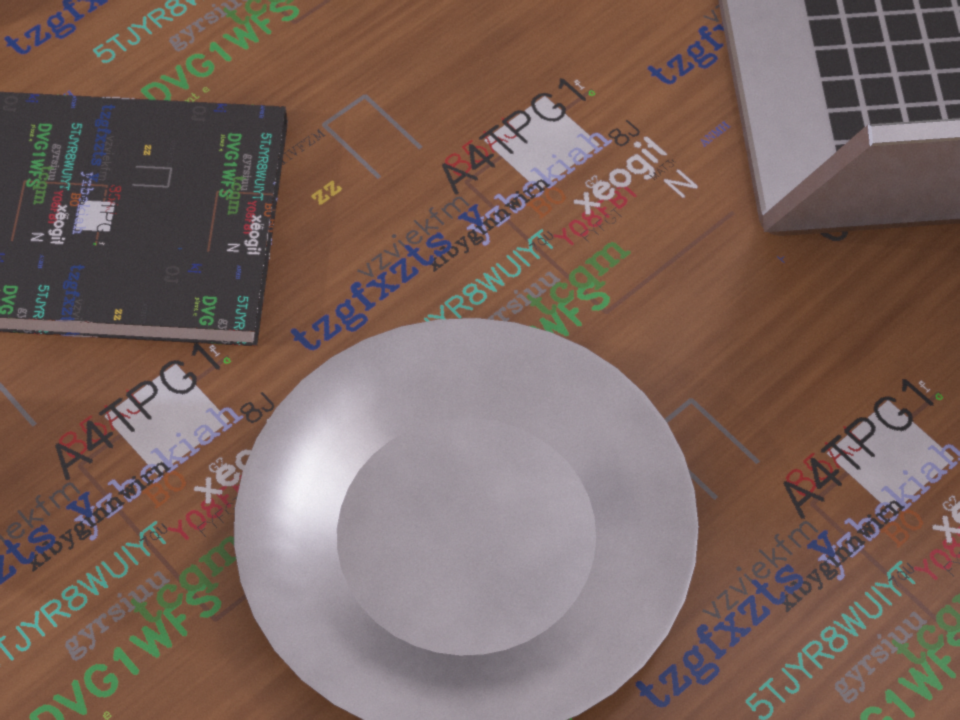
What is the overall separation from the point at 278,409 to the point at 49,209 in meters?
0.16

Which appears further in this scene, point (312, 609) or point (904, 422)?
point (904, 422)

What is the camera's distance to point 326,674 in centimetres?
79.8

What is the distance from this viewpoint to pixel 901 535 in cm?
84.8

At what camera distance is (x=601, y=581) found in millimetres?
830

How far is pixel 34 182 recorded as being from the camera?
36.29 inches

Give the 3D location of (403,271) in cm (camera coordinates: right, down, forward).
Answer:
(-3.6, -4.1, 91.4)

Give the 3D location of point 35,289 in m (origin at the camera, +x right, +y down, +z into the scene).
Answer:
(-0.203, -0.032, 0.893)

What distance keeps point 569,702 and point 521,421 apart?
137mm

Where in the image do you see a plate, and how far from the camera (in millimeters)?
(466, 525), 846 millimeters

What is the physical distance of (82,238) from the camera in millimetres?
906

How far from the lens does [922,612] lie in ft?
2.73

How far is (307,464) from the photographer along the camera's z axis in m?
0.85

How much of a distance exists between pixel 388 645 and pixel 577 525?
0.10 m

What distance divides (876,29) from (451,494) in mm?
326

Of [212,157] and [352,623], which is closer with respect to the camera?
[352,623]

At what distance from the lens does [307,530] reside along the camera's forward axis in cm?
83.9
